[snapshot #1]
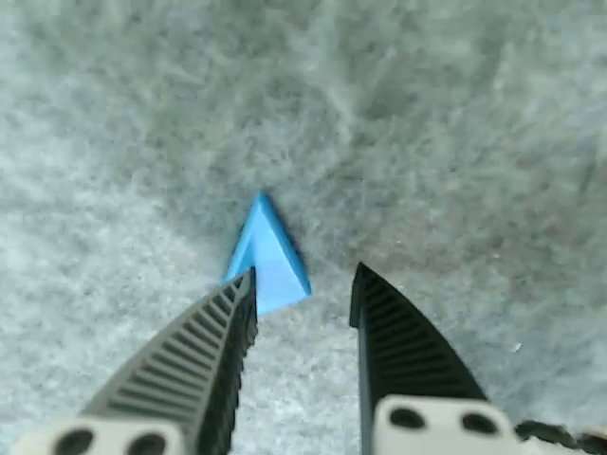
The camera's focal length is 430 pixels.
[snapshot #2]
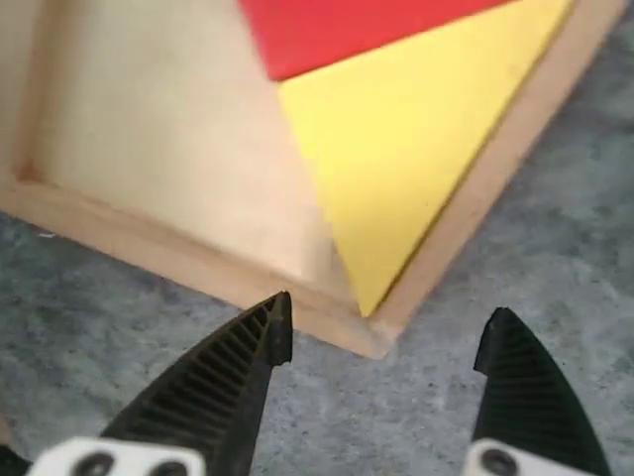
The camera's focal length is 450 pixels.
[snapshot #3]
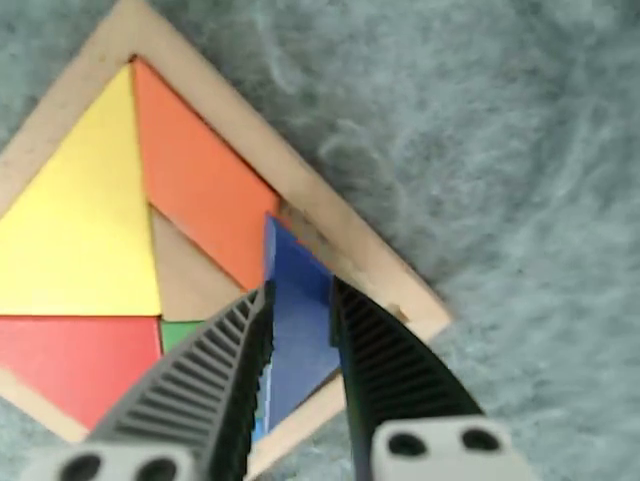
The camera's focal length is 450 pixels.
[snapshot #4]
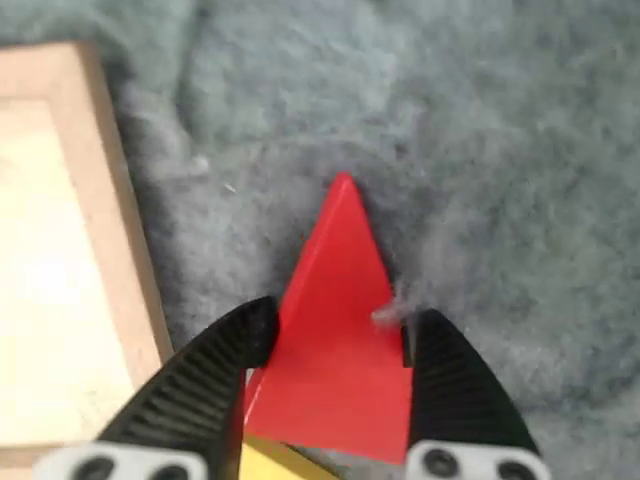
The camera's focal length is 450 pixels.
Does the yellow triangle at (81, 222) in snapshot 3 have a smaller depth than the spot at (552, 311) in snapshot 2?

Yes

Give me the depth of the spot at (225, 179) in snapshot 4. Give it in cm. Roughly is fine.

About 11 cm

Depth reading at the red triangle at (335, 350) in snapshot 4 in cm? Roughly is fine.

About 12 cm

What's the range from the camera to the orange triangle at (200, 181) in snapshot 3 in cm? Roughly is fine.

About 12 cm

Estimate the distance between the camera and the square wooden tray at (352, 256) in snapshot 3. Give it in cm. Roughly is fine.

About 13 cm

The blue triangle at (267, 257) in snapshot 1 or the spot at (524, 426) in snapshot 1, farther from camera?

The spot at (524, 426) in snapshot 1

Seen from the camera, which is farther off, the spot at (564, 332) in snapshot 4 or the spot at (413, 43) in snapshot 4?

The spot at (564, 332) in snapshot 4

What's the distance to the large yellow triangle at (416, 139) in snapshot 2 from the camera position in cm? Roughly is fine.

About 12 cm

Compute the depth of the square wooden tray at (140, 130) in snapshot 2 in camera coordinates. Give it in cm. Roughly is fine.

About 13 cm

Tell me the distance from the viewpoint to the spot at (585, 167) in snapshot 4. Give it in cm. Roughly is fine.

About 11 cm

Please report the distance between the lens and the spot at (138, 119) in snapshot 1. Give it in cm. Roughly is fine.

About 10 cm

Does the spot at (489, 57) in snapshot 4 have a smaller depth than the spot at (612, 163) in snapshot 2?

Yes

